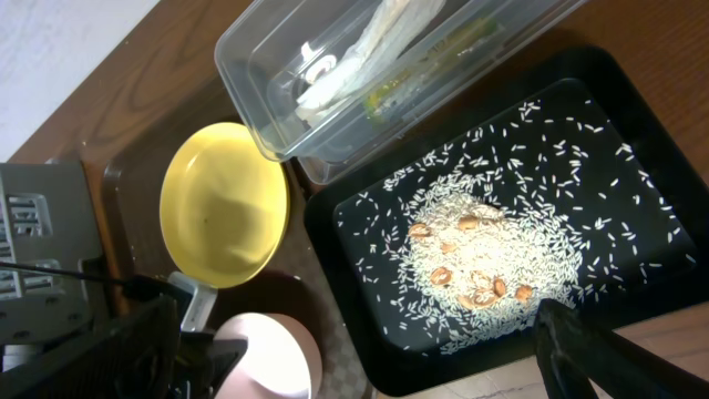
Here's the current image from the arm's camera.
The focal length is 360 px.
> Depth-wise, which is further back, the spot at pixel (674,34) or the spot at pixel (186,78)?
The spot at pixel (186,78).
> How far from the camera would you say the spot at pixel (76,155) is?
55.8 centimeters.
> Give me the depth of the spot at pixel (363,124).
32.2 centimeters.
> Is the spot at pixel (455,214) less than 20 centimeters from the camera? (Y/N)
N.
